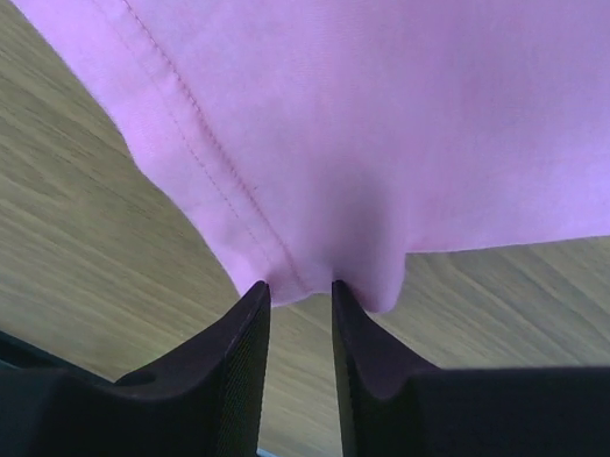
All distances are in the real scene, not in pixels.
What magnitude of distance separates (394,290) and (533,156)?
0.060 metres

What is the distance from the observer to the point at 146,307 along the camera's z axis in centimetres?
18.7

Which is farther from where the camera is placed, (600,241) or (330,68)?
(600,241)

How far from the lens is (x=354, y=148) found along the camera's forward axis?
0.393 ft

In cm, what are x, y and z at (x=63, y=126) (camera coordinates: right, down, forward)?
(-6.8, -2.9, 13.0)

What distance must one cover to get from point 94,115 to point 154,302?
8.4 cm

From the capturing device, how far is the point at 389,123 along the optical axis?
0.373ft

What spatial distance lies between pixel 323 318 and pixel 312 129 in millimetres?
80

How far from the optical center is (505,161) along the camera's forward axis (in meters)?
0.114

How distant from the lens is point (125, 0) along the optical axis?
0.341 feet

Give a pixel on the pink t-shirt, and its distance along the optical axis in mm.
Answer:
(406,100), 109 mm

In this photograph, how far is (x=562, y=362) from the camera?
0.169 meters

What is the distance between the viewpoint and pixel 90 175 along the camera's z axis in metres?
0.141

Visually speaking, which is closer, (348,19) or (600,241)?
(348,19)

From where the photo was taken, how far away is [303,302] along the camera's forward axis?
0.552ft

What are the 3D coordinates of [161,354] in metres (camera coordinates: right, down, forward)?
(-0.066, 0.058, 0.213)

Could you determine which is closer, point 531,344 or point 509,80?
point 509,80

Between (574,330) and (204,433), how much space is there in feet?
0.460
